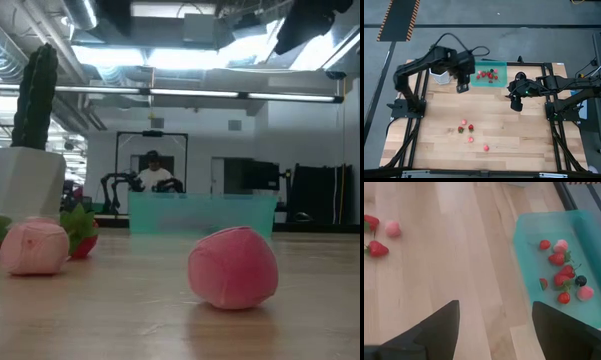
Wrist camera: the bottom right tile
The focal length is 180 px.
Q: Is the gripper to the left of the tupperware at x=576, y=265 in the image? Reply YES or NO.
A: YES
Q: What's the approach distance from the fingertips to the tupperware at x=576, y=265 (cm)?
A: 32.5 cm
